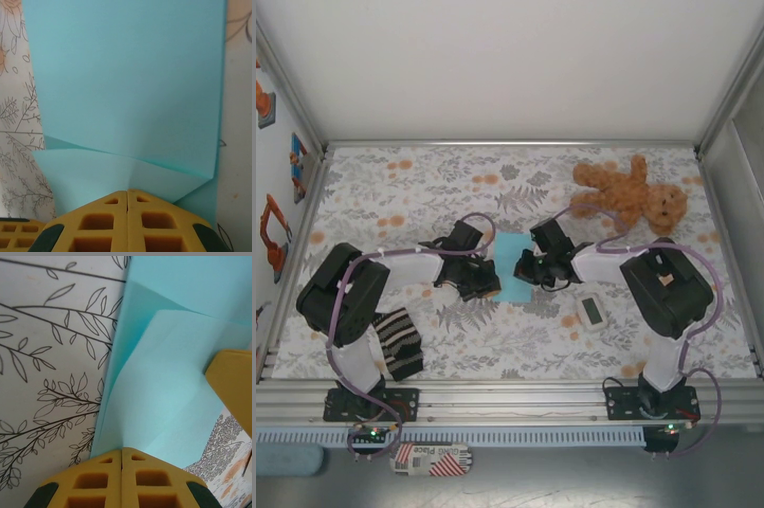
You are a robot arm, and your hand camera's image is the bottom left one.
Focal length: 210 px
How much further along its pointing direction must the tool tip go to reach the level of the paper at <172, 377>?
Close to 14 mm.
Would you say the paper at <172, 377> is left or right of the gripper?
I'd say right.
